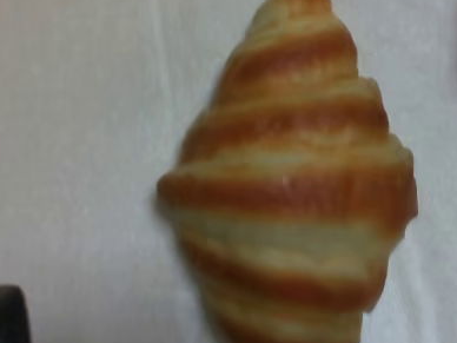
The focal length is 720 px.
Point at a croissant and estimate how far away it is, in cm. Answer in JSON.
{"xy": [289, 191], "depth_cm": 21.0}
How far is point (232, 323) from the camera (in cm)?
23.3
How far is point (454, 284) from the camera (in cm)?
27.2
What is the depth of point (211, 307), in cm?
24.0
